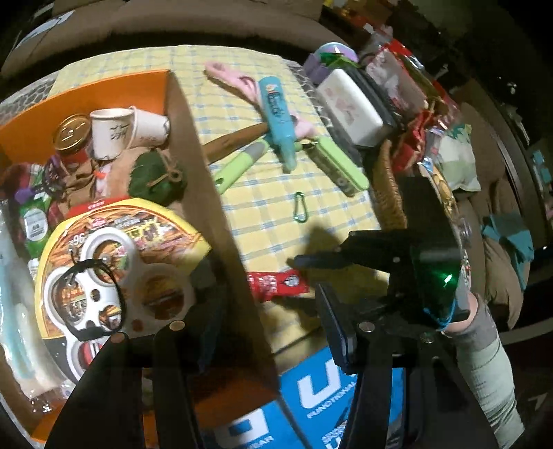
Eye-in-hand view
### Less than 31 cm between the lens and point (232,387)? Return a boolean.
true

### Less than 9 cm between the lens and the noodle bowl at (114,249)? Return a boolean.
false

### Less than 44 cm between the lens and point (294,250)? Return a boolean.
true

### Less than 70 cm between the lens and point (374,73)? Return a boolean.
true

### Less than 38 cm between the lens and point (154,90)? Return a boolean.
true

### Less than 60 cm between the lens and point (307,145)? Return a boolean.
true

